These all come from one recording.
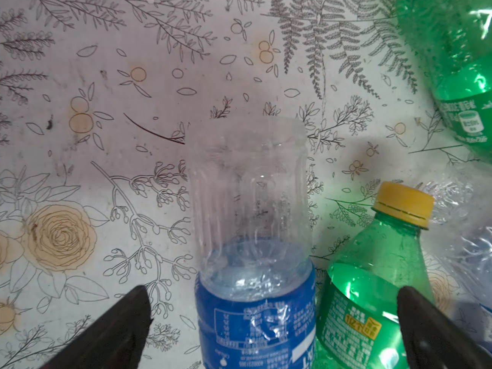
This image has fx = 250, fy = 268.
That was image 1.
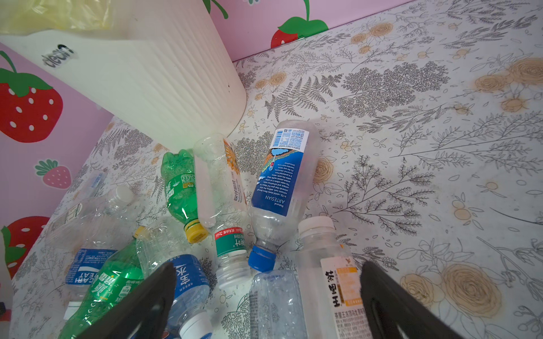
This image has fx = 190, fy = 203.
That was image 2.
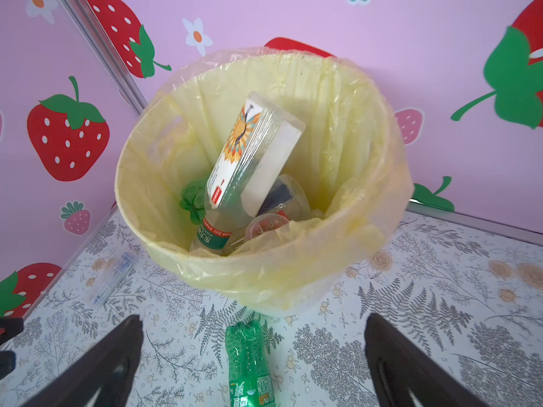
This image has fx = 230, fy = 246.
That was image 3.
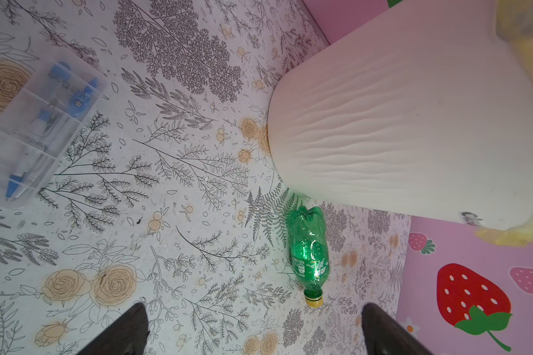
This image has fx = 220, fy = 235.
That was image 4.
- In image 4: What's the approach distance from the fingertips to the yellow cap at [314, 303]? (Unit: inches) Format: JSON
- {"answer_in": 7.7}
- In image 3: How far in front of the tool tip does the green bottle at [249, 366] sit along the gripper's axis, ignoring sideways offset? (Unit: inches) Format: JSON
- {"answer_in": 4.9}
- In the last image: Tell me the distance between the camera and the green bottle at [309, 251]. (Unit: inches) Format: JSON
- {"answer_in": 13.6}
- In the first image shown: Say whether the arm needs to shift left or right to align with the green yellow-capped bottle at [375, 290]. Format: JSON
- {"answer": "right"}
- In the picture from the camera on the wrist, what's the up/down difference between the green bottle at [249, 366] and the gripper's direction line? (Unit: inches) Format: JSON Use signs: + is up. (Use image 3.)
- {"up_in": -9.9}
